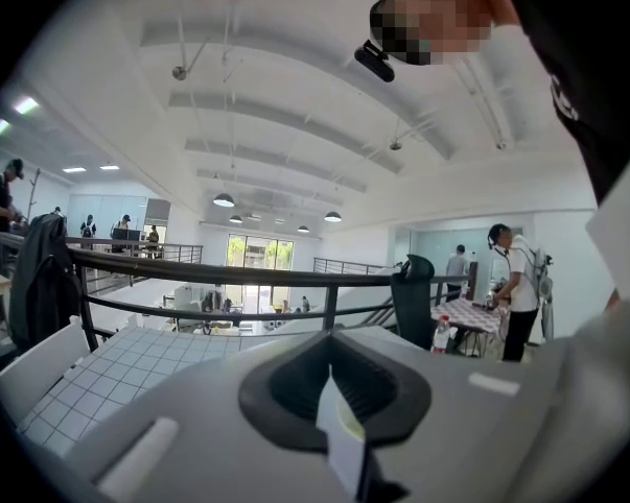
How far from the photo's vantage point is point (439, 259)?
14.413ft

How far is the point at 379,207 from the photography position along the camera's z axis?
4.62 meters

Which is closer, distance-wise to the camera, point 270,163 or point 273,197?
point 270,163

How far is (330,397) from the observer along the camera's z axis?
31.8cm

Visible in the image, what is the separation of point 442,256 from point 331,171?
457.6cm

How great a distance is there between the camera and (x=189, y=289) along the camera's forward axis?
518.0cm

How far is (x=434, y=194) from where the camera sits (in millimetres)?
3168

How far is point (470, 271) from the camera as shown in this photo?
2.18m

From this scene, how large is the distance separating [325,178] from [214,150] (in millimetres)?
3236

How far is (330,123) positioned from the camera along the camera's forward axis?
2.79 metres

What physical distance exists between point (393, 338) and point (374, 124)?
11.954 ft

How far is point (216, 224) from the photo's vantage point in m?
5.59

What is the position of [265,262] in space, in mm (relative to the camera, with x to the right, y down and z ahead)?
(-1878, 416, 5896)

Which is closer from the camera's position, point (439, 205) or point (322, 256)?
point (439, 205)

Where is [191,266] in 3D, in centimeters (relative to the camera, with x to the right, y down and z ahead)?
(-53.3, 6.3, 58.9)

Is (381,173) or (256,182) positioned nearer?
(381,173)

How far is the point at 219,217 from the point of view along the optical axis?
18.684 feet

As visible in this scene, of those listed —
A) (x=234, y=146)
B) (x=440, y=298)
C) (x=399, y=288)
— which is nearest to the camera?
(x=399, y=288)

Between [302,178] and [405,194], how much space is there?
3172 mm

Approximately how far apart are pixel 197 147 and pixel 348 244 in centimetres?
552.0

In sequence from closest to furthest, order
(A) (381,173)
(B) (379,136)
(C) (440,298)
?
(C) (440,298), (B) (379,136), (A) (381,173)

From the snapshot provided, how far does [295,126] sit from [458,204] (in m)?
3.89

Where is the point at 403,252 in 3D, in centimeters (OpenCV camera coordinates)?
(303.5, 0.9, 492.2)
